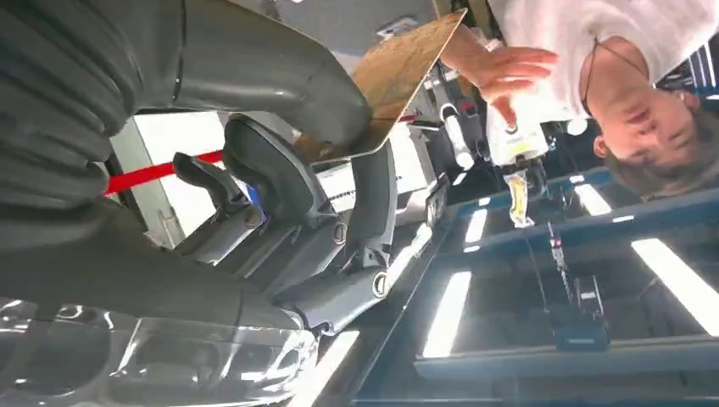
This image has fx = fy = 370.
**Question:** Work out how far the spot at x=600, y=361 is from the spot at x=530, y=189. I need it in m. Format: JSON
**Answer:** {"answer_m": 1.047}

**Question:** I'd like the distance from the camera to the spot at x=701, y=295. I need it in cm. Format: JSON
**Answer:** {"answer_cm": 223.1}

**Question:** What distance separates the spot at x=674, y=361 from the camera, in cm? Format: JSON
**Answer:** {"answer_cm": 189.4}

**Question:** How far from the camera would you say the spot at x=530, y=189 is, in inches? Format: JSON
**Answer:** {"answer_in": 81.6}

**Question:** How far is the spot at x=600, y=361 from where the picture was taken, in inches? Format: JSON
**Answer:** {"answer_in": 80.5}

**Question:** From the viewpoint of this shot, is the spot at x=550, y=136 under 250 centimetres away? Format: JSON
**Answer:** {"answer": true}

